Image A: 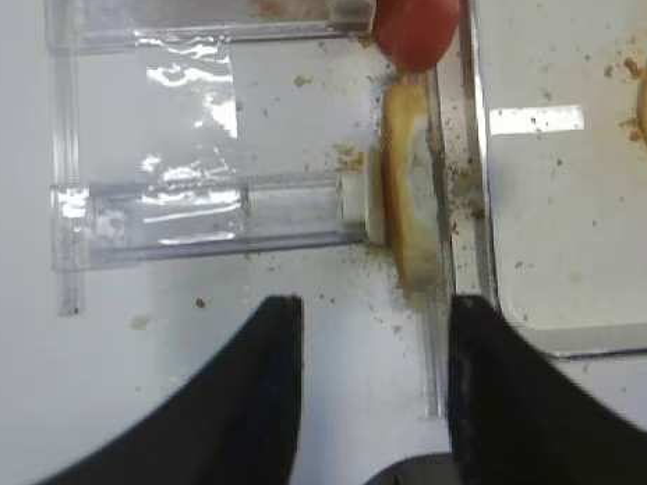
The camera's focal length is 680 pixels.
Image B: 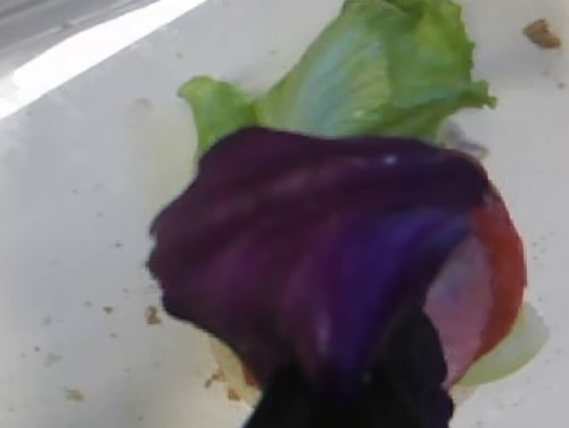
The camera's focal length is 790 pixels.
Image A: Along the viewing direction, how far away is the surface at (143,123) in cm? Relative to the camera, the surface at (143,123) sits at a depth of 33.4cm.
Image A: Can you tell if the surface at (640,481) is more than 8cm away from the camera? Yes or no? no
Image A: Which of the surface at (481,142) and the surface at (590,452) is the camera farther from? Checking the surface at (481,142) against the surface at (590,452), the farther from the camera turns out to be the surface at (481,142).
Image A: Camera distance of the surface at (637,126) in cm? The camera sees the surface at (637,126) at a depth of 33.1cm.
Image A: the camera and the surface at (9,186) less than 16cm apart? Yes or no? no
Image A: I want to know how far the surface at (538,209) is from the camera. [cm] The z-distance from the camera to the surface at (538,209) is 33.0cm.
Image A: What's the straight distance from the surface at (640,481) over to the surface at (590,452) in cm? The surface at (640,481) and the surface at (590,452) are 0.7cm apart.
